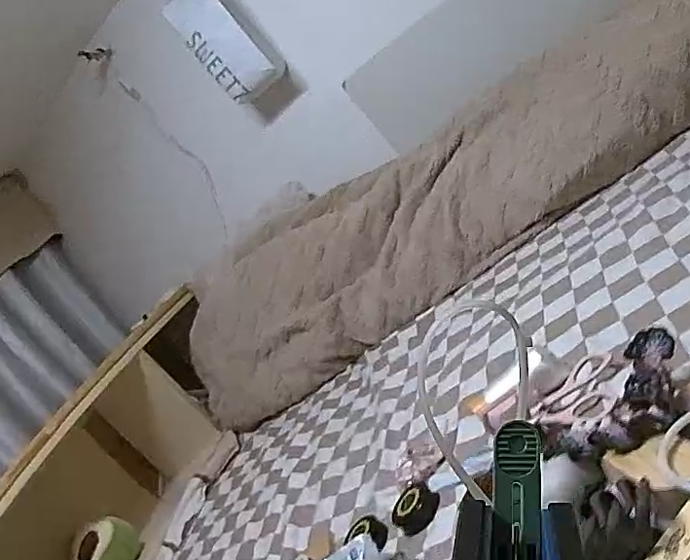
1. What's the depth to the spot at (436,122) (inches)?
47.2
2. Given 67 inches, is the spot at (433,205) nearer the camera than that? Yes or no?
yes
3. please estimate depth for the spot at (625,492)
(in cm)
27.8
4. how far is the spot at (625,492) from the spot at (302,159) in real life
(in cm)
113.1
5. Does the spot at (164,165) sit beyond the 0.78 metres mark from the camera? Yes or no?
yes
